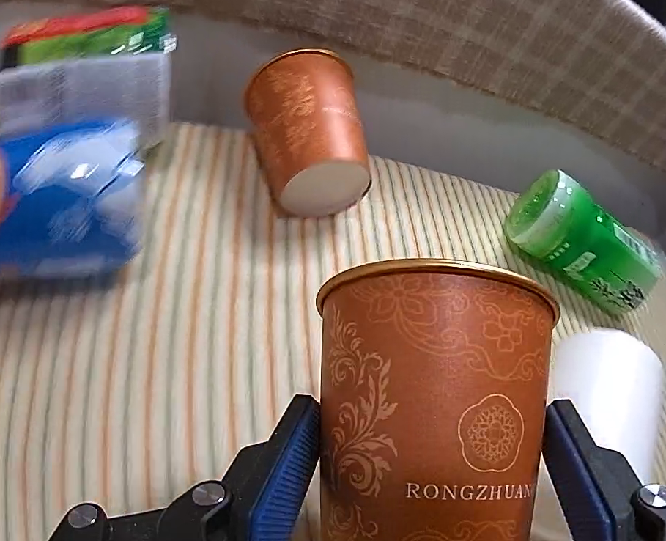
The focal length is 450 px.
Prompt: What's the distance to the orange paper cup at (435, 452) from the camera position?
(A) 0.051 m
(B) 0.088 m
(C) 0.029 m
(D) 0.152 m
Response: (B) 0.088 m

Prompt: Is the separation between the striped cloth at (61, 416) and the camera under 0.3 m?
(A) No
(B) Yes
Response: (B) Yes

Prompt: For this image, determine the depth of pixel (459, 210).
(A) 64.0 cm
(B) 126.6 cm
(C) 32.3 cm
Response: (C) 32.3 cm

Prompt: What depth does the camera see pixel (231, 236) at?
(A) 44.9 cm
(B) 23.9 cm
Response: (B) 23.9 cm

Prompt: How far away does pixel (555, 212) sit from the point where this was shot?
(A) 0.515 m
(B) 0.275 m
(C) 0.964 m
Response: (B) 0.275 m

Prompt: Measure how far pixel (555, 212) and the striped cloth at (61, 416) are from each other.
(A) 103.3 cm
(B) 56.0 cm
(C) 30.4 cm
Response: (C) 30.4 cm

